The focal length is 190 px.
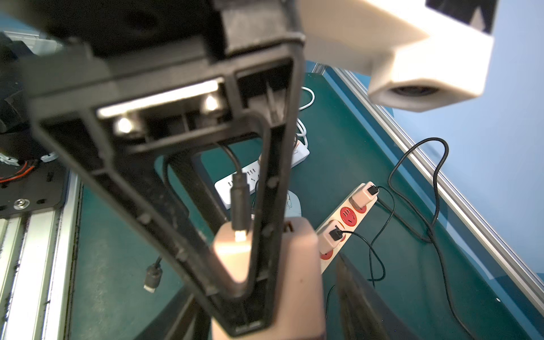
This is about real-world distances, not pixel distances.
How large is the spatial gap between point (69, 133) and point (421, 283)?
0.558 m

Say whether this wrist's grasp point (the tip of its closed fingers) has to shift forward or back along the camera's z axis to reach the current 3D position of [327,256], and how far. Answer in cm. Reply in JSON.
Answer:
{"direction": "forward", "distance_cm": 23.1}

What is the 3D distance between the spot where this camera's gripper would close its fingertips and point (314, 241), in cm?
3.6

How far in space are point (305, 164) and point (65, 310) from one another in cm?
44.5

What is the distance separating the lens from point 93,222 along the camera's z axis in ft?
0.879

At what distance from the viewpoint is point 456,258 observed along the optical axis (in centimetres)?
47.0

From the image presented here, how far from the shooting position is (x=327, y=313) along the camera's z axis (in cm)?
30.4

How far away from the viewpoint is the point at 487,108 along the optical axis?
1.409 feet

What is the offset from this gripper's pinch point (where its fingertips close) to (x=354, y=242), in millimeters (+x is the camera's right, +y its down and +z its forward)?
(175, 105, 304)

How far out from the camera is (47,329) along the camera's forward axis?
0.202 metres

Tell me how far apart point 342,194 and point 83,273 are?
0.472 meters

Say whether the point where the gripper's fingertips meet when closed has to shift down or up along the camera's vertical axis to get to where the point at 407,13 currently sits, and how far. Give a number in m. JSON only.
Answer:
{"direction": "up", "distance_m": 0.096}

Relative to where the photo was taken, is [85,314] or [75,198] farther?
[75,198]

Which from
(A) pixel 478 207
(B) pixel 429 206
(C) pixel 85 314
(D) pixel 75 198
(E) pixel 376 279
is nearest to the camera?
(C) pixel 85 314

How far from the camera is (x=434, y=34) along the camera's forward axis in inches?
2.57

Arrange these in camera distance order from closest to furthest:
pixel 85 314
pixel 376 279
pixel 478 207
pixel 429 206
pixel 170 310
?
pixel 170 310
pixel 85 314
pixel 376 279
pixel 478 207
pixel 429 206

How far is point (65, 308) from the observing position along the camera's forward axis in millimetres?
216

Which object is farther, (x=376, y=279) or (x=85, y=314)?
(x=376, y=279)

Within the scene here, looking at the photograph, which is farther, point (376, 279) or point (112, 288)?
point (376, 279)

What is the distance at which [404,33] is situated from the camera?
0.215ft

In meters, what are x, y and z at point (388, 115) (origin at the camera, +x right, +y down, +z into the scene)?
(0.368, -0.138, 0.600)

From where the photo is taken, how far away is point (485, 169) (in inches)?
17.26

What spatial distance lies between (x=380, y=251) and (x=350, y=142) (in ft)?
1.029

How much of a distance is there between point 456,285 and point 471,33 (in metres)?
0.575

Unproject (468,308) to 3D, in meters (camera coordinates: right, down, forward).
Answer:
(0.415, 0.286, 0.400)

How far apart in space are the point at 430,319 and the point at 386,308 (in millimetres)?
450

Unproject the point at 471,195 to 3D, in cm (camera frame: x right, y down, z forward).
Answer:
(48.5, 7.4, 46.0)
